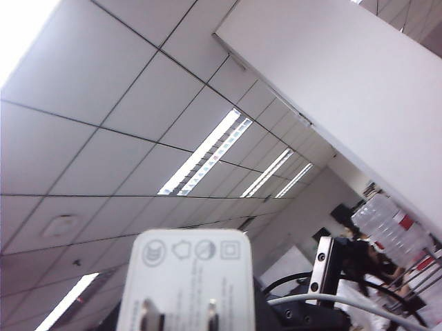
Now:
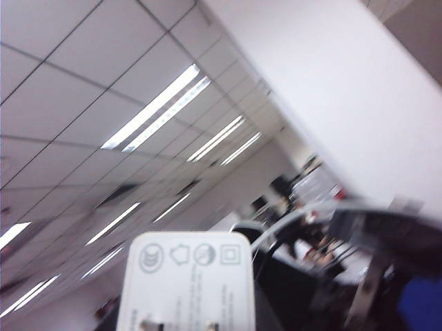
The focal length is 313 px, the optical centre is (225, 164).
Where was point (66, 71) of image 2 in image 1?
[119, 132]
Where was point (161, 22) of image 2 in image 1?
[199, 77]
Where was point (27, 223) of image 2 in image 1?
[96, 274]
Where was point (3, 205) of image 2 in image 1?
[73, 258]
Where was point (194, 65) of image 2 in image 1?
[234, 110]
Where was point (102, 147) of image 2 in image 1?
[158, 194]
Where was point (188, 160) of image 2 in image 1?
[240, 198]
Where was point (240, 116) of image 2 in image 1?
[287, 150]
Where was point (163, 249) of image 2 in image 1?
moved
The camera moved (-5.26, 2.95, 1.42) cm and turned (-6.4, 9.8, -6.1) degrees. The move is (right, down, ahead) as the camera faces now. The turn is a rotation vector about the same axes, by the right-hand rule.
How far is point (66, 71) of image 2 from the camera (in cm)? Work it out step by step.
Same point in image 1: (119, 132)
Lens distortion: small
Without the rotation = (119, 132) rotated by (6.4, -9.8, 6.1) degrees = (59, 77)
Disparity in x = 59 − 66 = -7 px, too small to triangulate
Estimated depth ≈ 184.7 cm
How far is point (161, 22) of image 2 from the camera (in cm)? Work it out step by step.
Same point in image 1: (199, 77)
Lens distortion: small
Without the rotation = (199, 77) rotated by (6.4, -9.8, 6.1) degrees = (154, 29)
Disparity in x = 154 − 161 = -7 px, too small to triangulate
Estimated depth ≈ 203.4 cm
